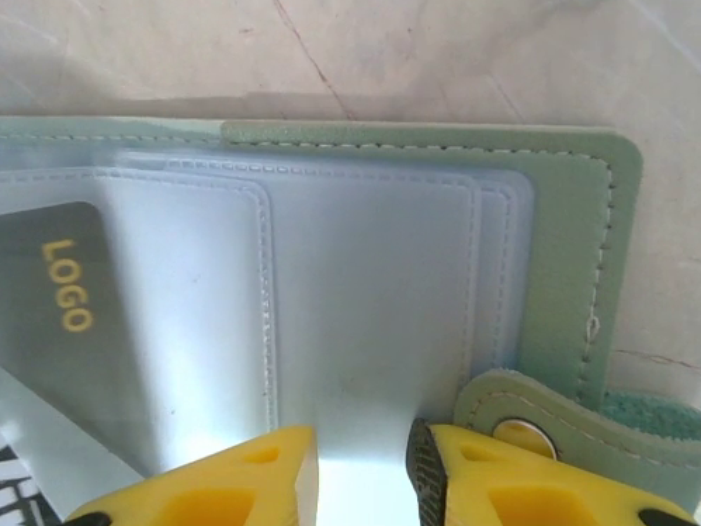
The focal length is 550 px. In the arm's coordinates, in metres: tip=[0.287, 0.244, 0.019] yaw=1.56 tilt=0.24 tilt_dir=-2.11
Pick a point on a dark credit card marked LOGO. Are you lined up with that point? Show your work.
Dark credit card marked LOGO: at (47, 301)
Where the gripper would land: (373, 443)
Error right in the picture ~ -0.061 m
Error up in the picture ~ 0.021 m
Picture right, in the arm's axes = (cos(yaw), sin(yaw)) = (cos(1.56), sin(1.56)) = (0.011, 1.000)
Picture up, in the arm's axes = (-sin(yaw), cos(yaw)) = (-1.000, 0.011)
Move = error right * picture right + error up * picture up = -0.061 * (0.011, 1.000) + 0.021 * (-1.000, 0.011) = (-0.022, -0.061) m
New position = tip + move = (0.287, 0.244) + (-0.022, -0.061) = (0.265, 0.183) m
Length of the move = sqrt((-0.022)**2 + (-0.061)**2) = 0.065 m
Lined up (within 0.02 m)? 0.065 >= 0.02, so no
